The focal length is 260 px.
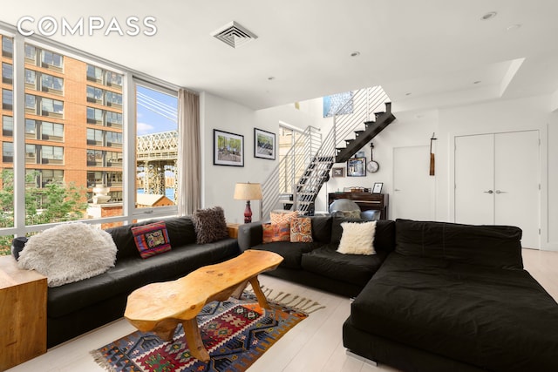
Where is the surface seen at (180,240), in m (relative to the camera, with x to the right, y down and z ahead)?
(-1.27, 0.69, 3.39)

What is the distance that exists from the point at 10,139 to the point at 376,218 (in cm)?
520

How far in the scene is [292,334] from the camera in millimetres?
2088

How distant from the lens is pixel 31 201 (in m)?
2.88

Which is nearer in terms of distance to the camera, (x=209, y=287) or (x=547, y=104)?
(x=209, y=287)

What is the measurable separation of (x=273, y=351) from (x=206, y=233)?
77.3 inches

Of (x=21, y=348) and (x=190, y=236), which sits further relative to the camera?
(x=190, y=236)

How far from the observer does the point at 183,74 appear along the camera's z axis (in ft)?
12.3

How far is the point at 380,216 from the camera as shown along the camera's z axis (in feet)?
21.0

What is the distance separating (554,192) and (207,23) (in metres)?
5.97

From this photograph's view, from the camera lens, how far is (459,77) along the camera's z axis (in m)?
4.27

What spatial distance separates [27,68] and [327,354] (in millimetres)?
4002

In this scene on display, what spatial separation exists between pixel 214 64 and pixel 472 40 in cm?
298

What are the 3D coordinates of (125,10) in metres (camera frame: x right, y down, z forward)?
(-1.36, -1.57, 2.36)

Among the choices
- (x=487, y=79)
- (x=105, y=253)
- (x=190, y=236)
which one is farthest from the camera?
(x=487, y=79)

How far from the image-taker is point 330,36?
278cm

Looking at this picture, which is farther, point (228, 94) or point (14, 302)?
point (228, 94)

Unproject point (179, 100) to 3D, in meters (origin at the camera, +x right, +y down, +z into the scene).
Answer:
(-1.60, -1.37, 4.25)

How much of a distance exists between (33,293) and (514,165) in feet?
22.1

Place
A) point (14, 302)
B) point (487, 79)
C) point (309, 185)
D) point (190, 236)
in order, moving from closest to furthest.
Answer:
point (14, 302), point (190, 236), point (487, 79), point (309, 185)

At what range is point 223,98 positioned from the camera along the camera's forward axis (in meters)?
4.84

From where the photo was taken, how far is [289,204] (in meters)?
6.01

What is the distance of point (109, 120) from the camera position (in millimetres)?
3549
